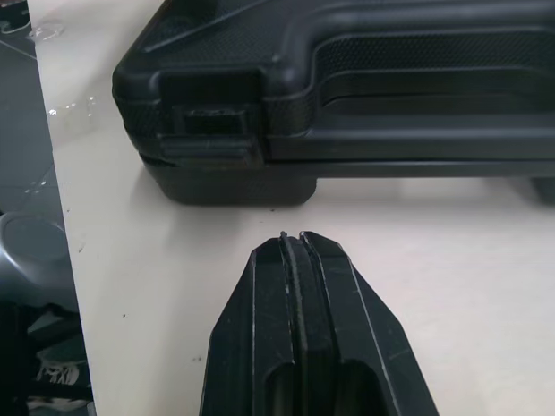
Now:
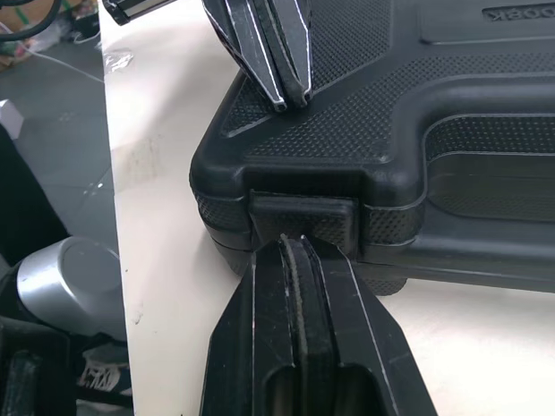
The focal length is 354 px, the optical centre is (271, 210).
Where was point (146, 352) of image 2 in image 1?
[89, 272]
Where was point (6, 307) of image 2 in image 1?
out of view
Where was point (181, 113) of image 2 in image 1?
hidden
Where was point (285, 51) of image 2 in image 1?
out of view
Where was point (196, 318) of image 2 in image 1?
[136, 240]
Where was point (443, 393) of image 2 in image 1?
hidden
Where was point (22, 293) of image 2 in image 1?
out of view
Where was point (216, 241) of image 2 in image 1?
[146, 158]
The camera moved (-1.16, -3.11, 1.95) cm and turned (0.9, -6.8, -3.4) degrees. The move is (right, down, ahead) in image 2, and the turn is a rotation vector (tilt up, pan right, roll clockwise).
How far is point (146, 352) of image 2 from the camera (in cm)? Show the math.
In image 1: (89, 272)
Lens distortion: small
Corrected for the turn = (89, 272) rotated by (-0.9, 6.8, 3.4) degrees = (136, 265)
Disparity in y = 265 − 352 = -87 px
Pixels from centre = 265 − 210 = 55 px
Depth = (focal length × move down − pixels from centre × move ahead) ÷ disparity = (354 × (-3.11) − 55 × 1.95) ÷ (-87) = (-1100.94 − 107.25) ÷ (-87) = -1208.19 ÷ (-87) = 13.9 cm
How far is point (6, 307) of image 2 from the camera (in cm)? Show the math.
In image 1: out of view, so can't triangulate
Estimated depth ≈ 27.3 cm
